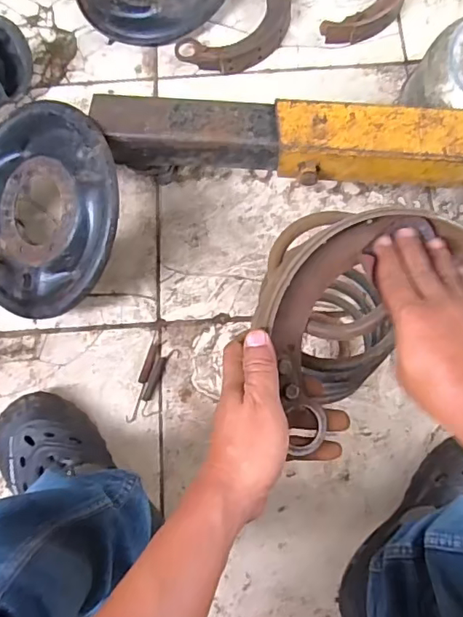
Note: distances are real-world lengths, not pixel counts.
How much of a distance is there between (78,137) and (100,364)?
0.977ft

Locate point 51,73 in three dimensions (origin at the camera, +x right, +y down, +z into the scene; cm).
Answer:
(-29.2, -38.2, 83.7)

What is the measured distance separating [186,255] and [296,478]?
338 mm

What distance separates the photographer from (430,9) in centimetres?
82.6

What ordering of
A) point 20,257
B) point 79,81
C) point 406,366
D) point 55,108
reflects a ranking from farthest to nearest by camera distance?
point 79,81 > point 20,257 > point 55,108 > point 406,366

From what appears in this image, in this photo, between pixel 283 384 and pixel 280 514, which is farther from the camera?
pixel 280 514

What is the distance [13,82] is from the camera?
2.542 ft

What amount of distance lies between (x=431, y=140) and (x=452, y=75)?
136mm

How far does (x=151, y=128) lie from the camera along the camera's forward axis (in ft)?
2.028

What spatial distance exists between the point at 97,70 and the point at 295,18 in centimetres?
33.7

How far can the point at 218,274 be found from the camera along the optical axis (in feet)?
2.403

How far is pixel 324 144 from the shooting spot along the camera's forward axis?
1.971 feet

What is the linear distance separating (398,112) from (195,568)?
0.533 metres

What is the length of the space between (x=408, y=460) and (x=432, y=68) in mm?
518

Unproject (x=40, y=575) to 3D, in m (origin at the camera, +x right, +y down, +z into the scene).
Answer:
(-0.138, 0.192, 0.396)

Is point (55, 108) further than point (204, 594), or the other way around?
point (55, 108)

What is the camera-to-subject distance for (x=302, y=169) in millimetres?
632

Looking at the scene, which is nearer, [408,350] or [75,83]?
[408,350]

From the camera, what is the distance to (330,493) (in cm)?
67.0

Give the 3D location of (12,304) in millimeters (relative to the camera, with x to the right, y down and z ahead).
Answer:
(-286, -6, 696)

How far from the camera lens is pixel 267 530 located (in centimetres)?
67.1

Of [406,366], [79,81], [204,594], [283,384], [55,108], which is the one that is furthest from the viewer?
[79,81]

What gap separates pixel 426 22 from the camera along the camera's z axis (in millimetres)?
824
